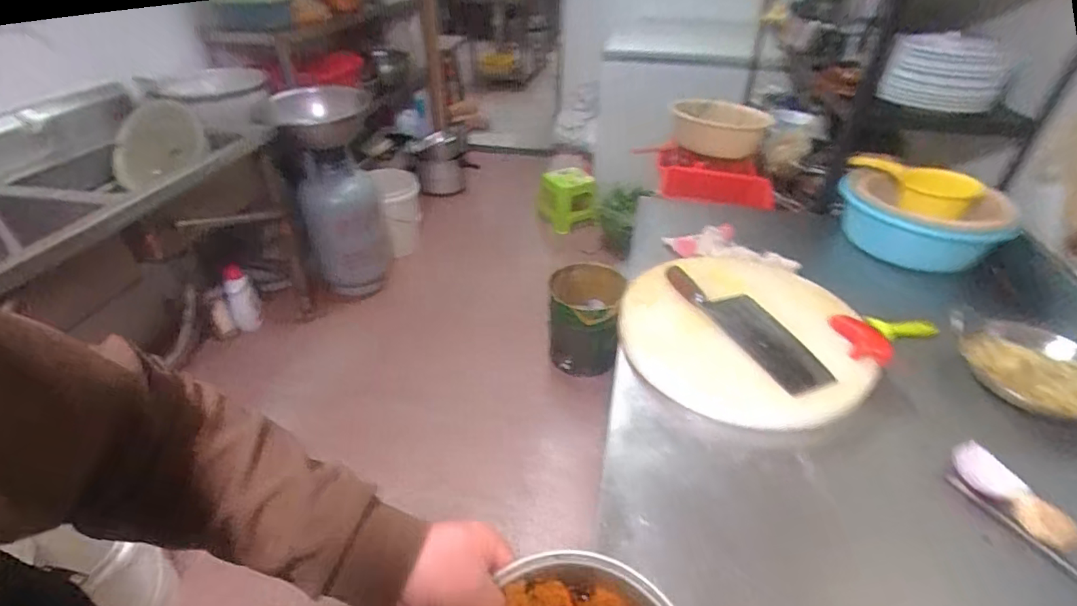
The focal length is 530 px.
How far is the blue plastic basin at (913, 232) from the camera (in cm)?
122.3
